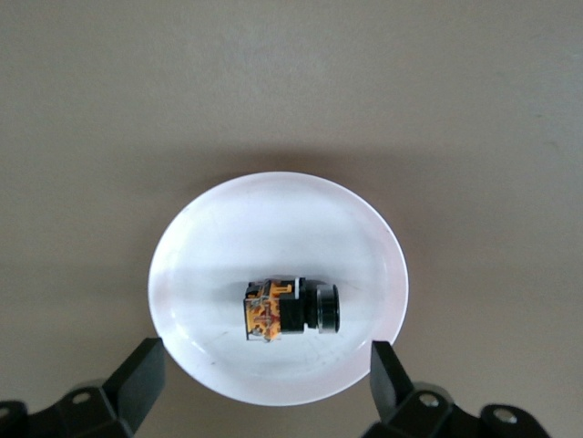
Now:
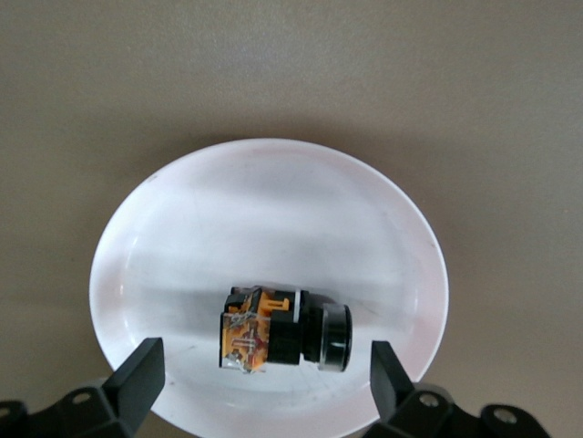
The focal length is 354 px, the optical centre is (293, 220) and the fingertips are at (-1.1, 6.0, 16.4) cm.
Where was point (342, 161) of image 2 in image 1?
[315, 181]
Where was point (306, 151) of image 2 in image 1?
[289, 177]
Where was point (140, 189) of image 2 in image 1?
[176, 220]
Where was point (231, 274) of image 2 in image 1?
[247, 272]
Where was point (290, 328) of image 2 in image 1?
[293, 303]
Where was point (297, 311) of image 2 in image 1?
[297, 291]
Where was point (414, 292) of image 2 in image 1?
[384, 270]
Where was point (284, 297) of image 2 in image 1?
[288, 284]
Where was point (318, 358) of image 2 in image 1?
[317, 324]
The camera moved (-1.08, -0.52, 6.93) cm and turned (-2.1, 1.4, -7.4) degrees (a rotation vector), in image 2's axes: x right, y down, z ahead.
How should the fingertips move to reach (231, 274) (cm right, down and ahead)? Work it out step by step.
Same point in image 1: (247, 272)
Lens distortion: small
Corrected for the turn = (247, 272) rotated by (2.1, -1.4, 7.4) degrees = (233, 252)
Disparity in y = 252 - 274 = -22 px
Pixels from centre = 252 - 220 = 32 px
Depth = (focal length * move down - pixels from centre * move ahead) / disparity = (354 * (-0.52) - 32 * 6.93) / (-22) = (-184.08 - 221.76) / (-22) = -405.84 / (-22) = 18.4 cm
Right of the camera = (x - centre x) * depth / focal length = (231 - 293) * 18.4 / 354 = -3.2 cm
Down from the camera = (y - centre y) * depth / focal length = (274 - 220) * 18.4 / 354 = 2.8 cm
From the fingertips = (right, down, depth) - fingertips = (-3.2, 2.8, 18.4) - (-1.1, 6.0, 16.4) = (-2.1, -3.2, 2.0) cm
Would the fingertips close on that exact spot? no
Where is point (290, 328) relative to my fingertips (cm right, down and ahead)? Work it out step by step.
Same point in image 1: (293, 303)
Lens distortion: small
Corrected for the turn = (293, 303) rotated by (2.1, -1.4, 7.4) degrees = (275, 288)
Disparity in y = 288 - 328 = -40 px
Pixels from centre = 288 - 220 = 68 px
Depth = (focal length * move down - pixels from centre * move ahead) / disparity = (354 * (-0.52) - 68 * 6.93) / (-40) = (-184.08 - 471.24) / (-40) = -655.32 / (-40) = 16.4 cm
Right of the camera = (x - centre x) * depth / focal length = (290 - 293) * 16.4 / 354 = -0.1 cm
Down from the camera = (y - centre y) * depth / focal length = (328 - 220) * 16.4 / 354 = 5.0 cm
From the fingertips = (right, down, depth) - fingertips = (-0.1, 5.0, 16.4) - (-1.1, 6.0, 16.4) = (1.0, -1.0, 0.0) cm
Would the fingertips close on that exact spot? yes
